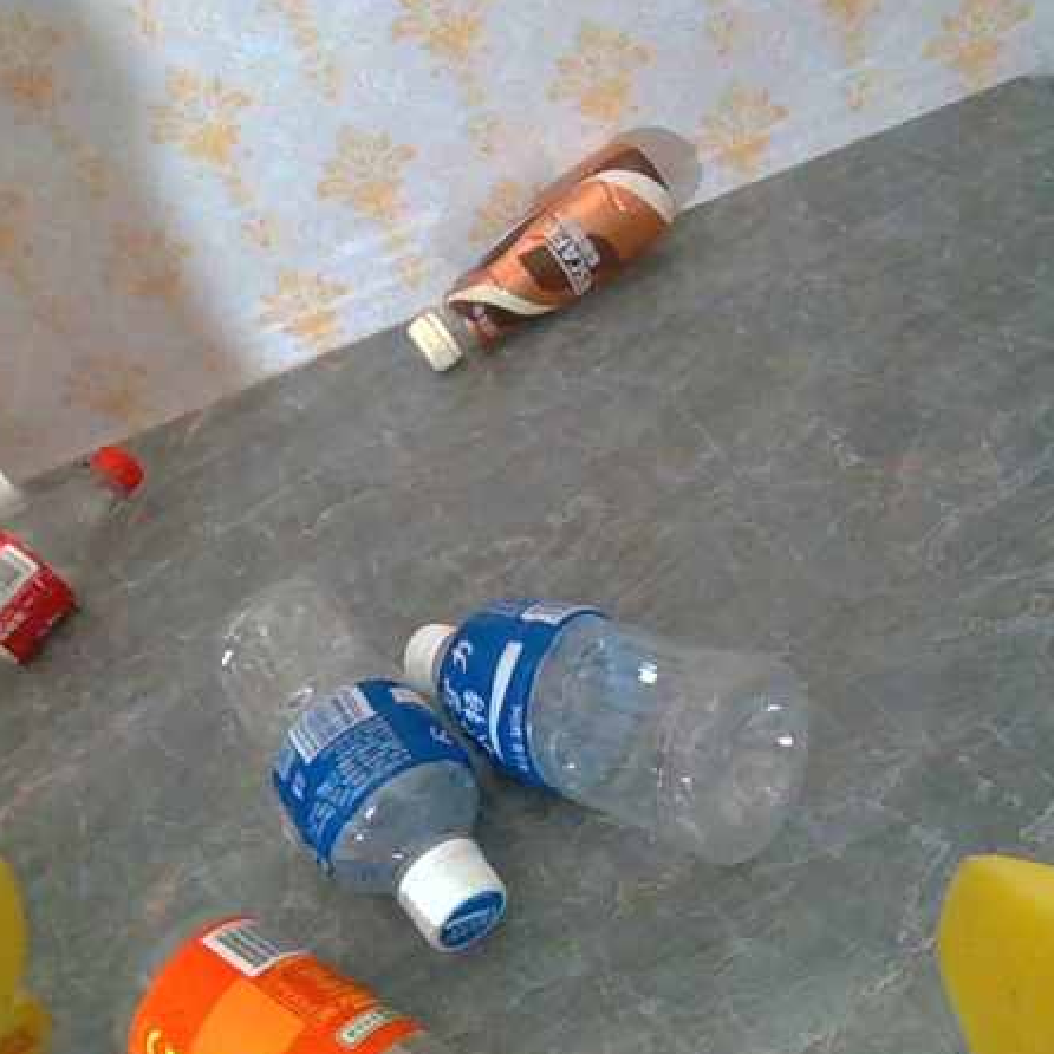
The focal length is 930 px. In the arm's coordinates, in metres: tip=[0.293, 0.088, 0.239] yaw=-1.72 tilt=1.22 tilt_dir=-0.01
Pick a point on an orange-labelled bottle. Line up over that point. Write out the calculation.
Orange-labelled bottle: at (268, 1045)
Going straight down, the gripper lands: below the picture
Error right in the picture ≈ -0.126 m
Error up in the picture ≈ 0.036 m
Picture right, in the arm's axes = (cos(yaw), sin(yaw)) = (cos(-1.72), sin(-1.72)) = (-0.149, -0.989)
Picture up, in the arm's axes = (-sin(yaw), cos(yaw)) = (0.989, -0.149)
Move = error right × picture right + error up × picture up = -0.126 × (-0.149, -0.989) + 0.036 × (0.989, -0.149) = (0.054, 0.119) m
Target = tip + move = (0.293, 0.088) + (0.054, 0.119) = (0.347, 0.207) m
Distance to move = √(0.054² + 0.119²) = 0.131 m
Lined up before moving (within 0.02 m)? 0.131 ≥ 0.02, so no
